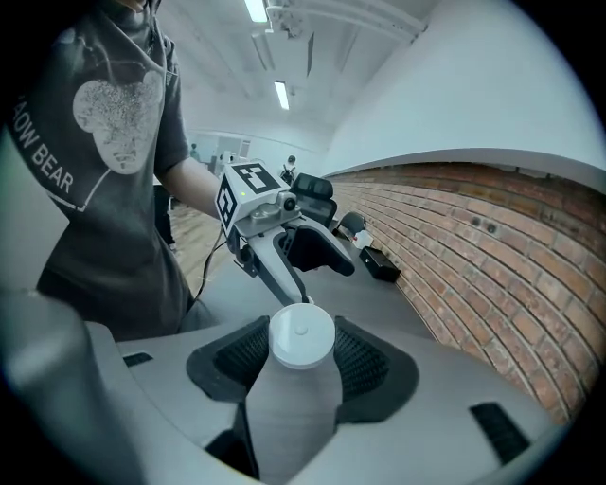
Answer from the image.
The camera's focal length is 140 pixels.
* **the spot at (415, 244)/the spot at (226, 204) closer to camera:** the spot at (226, 204)
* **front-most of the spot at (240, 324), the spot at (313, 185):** the spot at (240, 324)
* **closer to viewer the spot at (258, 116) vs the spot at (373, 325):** the spot at (373, 325)
